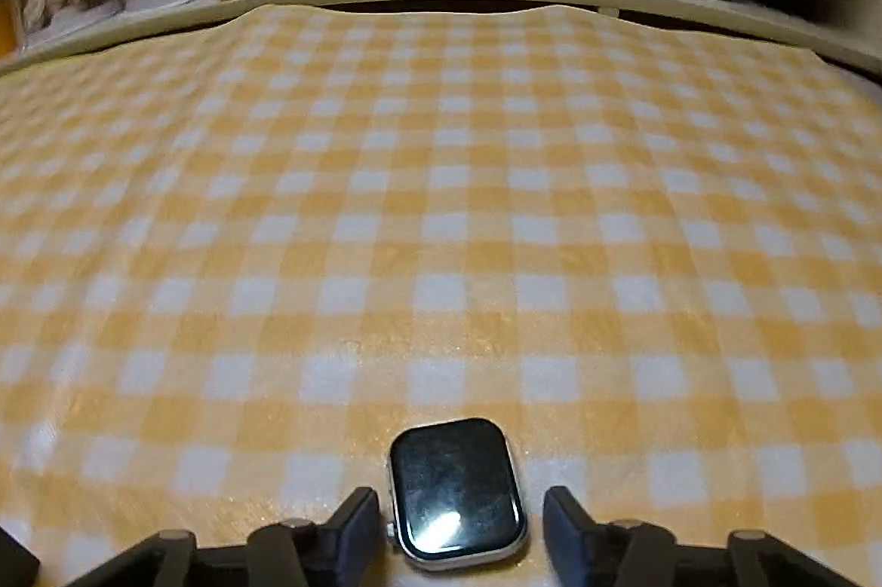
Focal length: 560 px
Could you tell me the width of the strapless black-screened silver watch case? It's about 3.7 centimetres across.
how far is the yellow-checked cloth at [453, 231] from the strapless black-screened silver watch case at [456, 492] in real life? It comes to 12.3 centimetres.
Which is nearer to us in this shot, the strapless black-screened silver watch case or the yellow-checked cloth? Should be the strapless black-screened silver watch case.
